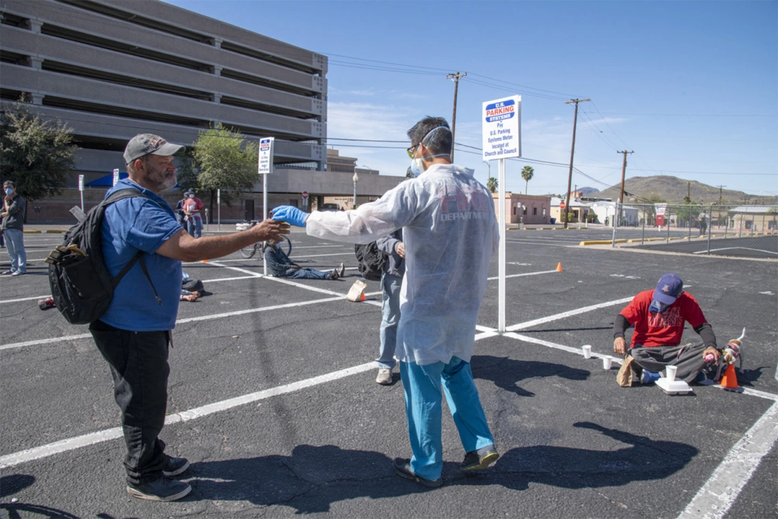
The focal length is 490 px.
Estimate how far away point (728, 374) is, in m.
4.51
